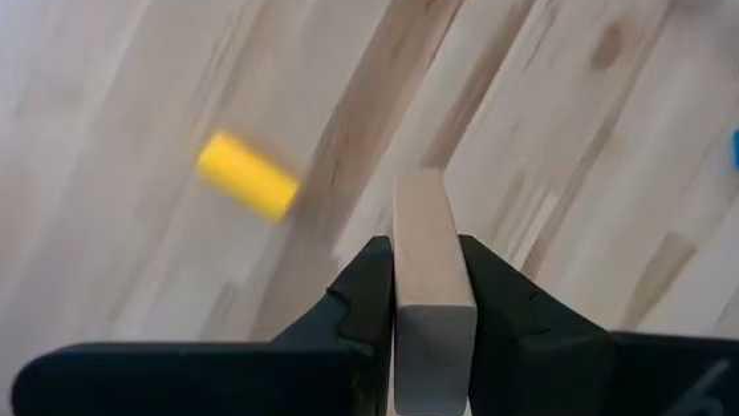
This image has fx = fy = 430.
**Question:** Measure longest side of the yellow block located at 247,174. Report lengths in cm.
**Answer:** Approximately 6.3 cm

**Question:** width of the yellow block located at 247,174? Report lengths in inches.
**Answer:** Approximately 1.2 in

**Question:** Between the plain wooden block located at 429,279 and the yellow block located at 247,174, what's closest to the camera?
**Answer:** The plain wooden block

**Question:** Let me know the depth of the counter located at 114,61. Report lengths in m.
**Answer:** Approximately 0.273 m

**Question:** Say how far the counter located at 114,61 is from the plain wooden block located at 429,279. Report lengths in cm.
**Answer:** Approximately 28.0 cm

